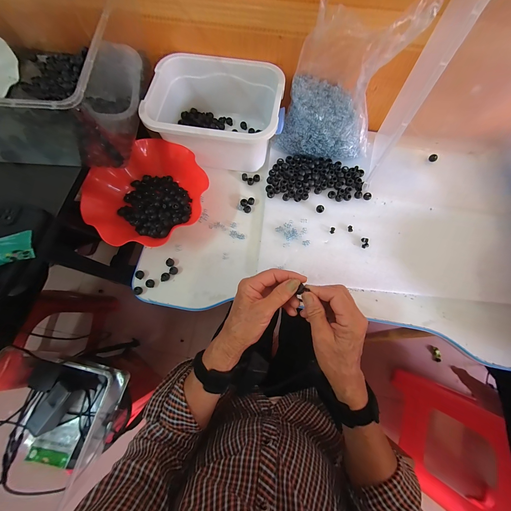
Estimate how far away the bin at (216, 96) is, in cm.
45.3
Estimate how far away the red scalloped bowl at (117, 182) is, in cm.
43.8
